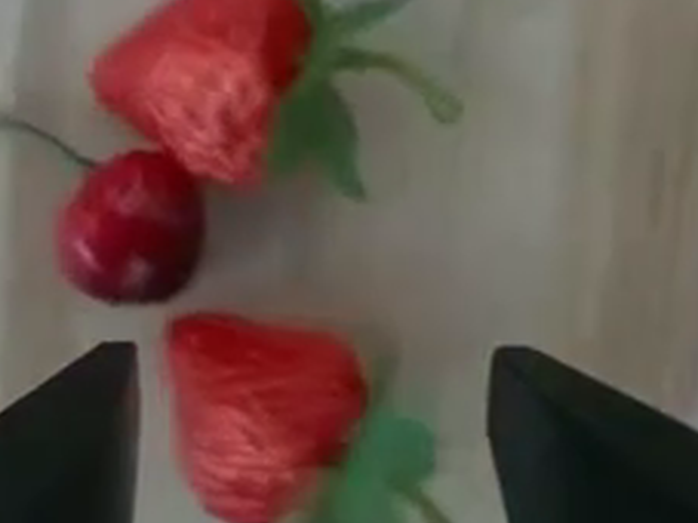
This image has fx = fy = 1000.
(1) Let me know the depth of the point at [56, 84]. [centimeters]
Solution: Roughly 16 cm.
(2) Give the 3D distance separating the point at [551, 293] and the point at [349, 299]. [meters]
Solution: That's roughly 0.04 m.
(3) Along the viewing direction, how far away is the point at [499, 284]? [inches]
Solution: That's 7 in.
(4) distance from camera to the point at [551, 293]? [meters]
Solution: Approximately 0.19 m.
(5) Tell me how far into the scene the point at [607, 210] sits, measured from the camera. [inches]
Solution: The depth is 7 in.
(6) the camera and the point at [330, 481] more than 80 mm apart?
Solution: Yes
